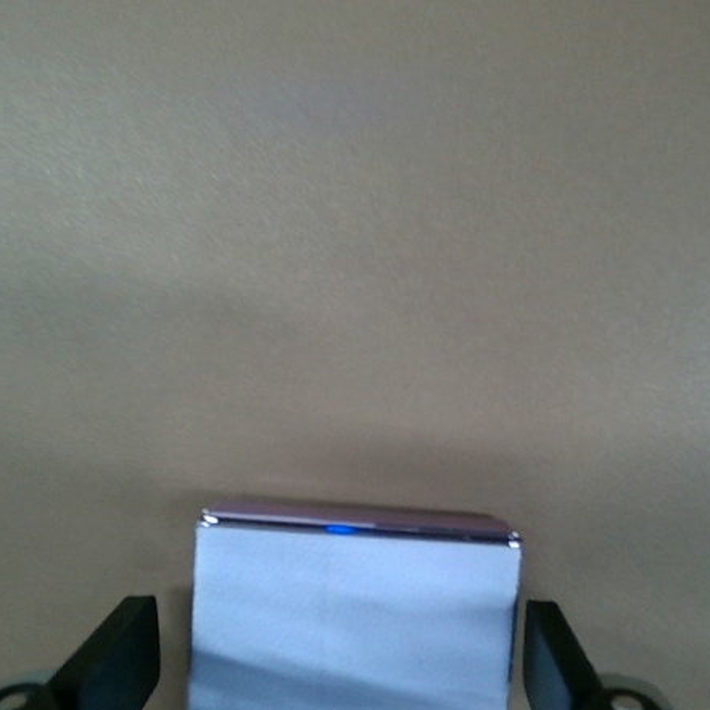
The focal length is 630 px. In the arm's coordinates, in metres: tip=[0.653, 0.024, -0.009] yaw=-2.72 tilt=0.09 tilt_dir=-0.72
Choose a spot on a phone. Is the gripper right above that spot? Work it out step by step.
Phone: at (346, 643)
Going straight down, the gripper lands at: (347, 615)
Offset right in the image ≈ 0.002 m
Offset up in the image ≈ 0.001 m
Image right, in the arm's axes = (cos(yaw), sin(yaw)) = (cos(-2.72), sin(-2.72)) = (-0.912, -0.409)
Image up, in the arm's axes = (-sin(yaw), cos(yaw)) = (0.409, -0.912)
Move = offset right * image right + offset up * image up = 0.002 * (-0.912, -0.409) + 0.001 * (0.409, -0.912) = (-0.001, -0.002) m
Goal = tip + move = (0.653, 0.024) + (-0.001, -0.002) = (0.652, 0.022) m
Distance to move = sqrt((-0.001)^2 + (-0.002)^2) = 0.002 m
Lined up (within 0.02 m)? 0.002 < 0.02, so yes
